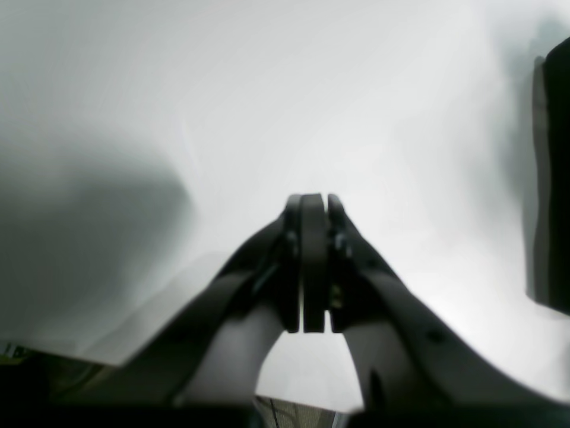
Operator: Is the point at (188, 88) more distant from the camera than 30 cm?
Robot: No.
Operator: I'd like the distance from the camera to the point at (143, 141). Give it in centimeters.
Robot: Roughly 18.8 cm.
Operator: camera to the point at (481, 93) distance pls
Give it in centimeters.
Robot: Roughly 21.9 cm.
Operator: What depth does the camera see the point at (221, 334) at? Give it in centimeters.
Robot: Roughly 6.5 cm.
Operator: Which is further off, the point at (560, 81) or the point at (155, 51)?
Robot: The point at (560, 81).
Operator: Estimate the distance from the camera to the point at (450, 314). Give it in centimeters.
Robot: Roughly 19.9 cm.
